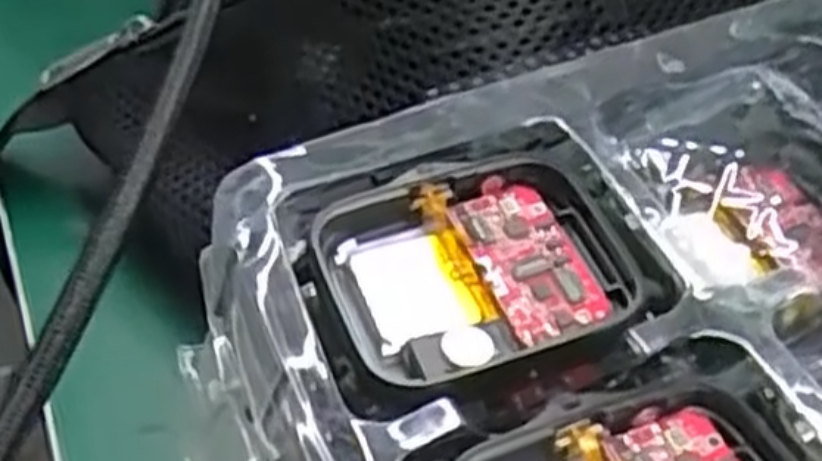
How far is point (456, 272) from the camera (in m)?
0.158
